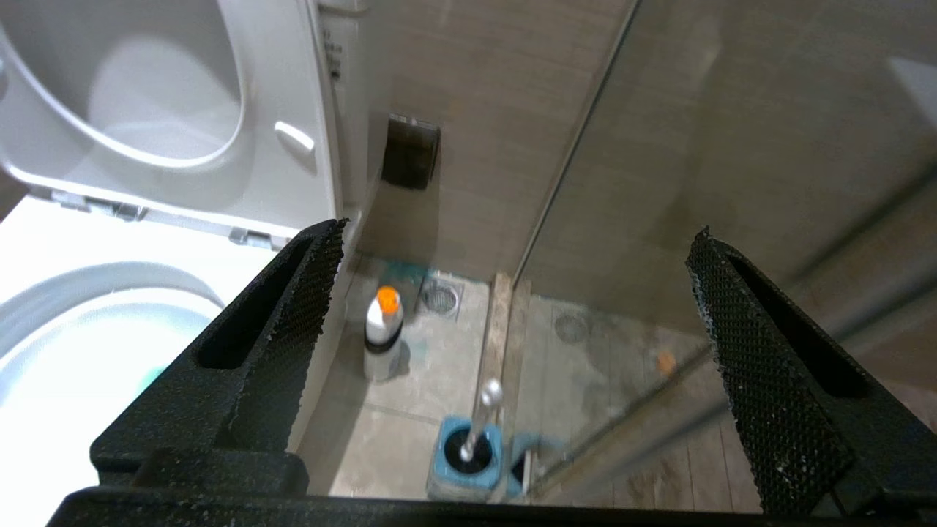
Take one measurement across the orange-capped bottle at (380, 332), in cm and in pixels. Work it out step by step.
Actual size ≈ 6.2 cm
Endpoints: (364, 331), (399, 334)
Apparent size = √((399 - 364)² + (334 - 331)²) = 35 px
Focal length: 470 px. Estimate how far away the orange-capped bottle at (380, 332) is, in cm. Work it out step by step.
Distance = focal length · actual size / apparent size = 470 · 6.2 / 35 = 83.3 cm
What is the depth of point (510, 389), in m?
0.954
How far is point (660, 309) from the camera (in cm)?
108.8
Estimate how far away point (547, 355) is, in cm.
104.5
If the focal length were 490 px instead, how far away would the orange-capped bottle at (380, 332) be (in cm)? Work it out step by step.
Distance = focal length · actual size / apparent size = 490 · 6.2 / 35 = 86.8 cm
